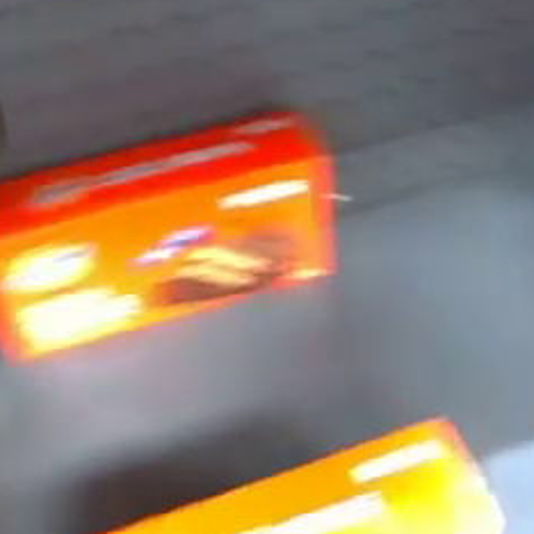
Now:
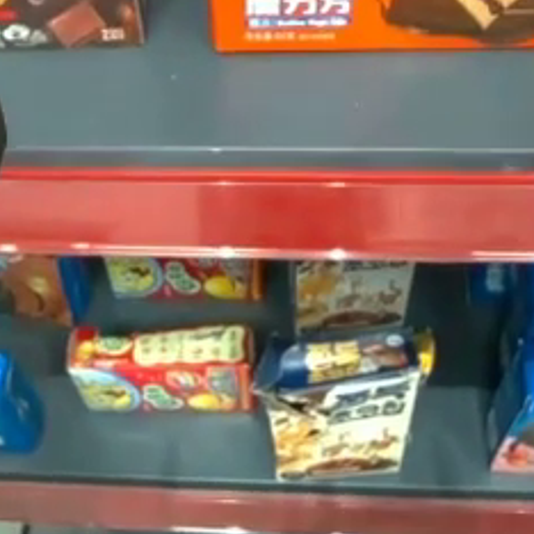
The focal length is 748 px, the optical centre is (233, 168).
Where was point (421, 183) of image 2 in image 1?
out of view
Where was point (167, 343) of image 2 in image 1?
out of view
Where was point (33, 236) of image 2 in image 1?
out of view
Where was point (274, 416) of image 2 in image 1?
out of view
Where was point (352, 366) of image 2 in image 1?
out of view
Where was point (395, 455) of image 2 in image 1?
out of view
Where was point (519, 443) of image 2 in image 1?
out of view
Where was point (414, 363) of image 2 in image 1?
out of view
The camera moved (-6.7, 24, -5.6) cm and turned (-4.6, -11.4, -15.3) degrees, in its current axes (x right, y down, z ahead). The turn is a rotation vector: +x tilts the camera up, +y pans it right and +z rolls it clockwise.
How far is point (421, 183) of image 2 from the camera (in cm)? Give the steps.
Match in image 1: out of view, so can't triangulate
Depth ≈ 30.9 cm
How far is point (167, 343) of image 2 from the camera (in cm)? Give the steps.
Match in image 1: out of view, so can't triangulate
Depth ≈ 62.4 cm
